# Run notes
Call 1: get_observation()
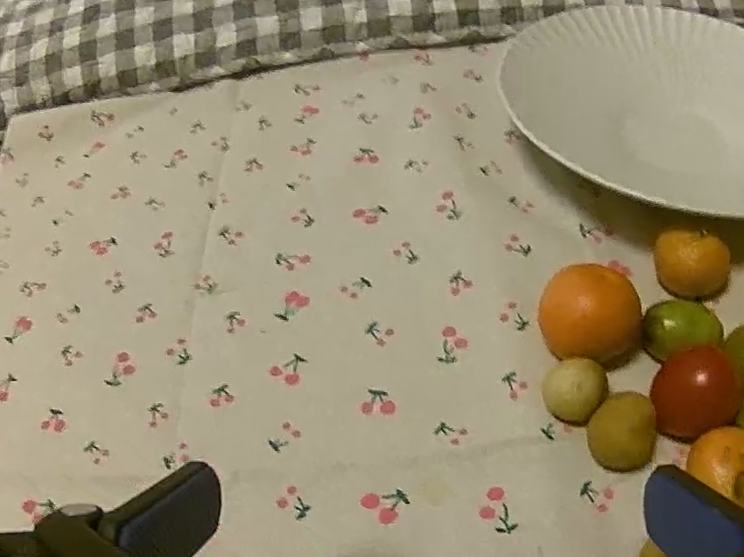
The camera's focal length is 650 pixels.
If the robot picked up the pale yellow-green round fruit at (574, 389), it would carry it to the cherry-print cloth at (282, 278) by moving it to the left in the frame.
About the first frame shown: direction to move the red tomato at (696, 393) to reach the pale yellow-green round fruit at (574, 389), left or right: left
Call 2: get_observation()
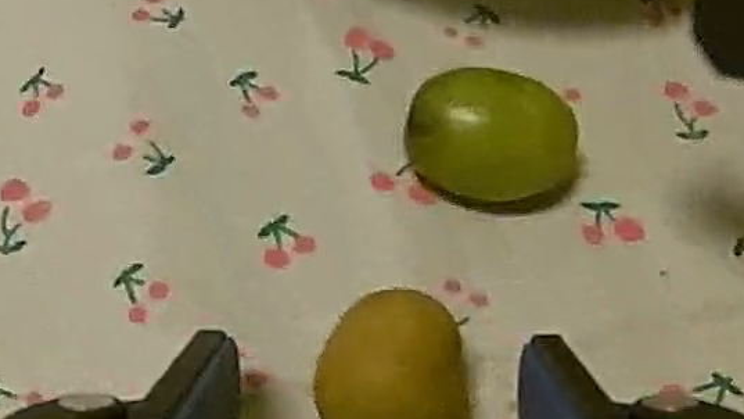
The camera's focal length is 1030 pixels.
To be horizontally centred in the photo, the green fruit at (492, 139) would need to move left.
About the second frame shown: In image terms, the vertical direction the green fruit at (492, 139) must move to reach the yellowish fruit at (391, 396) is down.
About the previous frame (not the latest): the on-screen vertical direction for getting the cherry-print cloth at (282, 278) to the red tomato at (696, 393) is down
